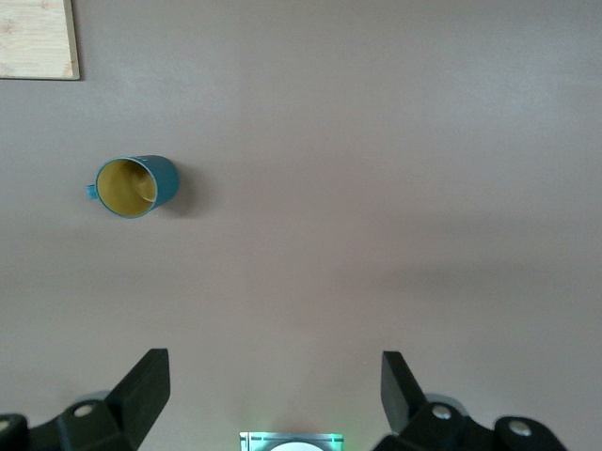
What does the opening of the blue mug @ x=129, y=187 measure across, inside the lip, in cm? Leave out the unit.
7.4
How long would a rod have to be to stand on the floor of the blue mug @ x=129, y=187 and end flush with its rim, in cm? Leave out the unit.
8.9
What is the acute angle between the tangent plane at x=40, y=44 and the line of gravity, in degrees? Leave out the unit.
89
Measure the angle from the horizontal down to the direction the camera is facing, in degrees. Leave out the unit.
76
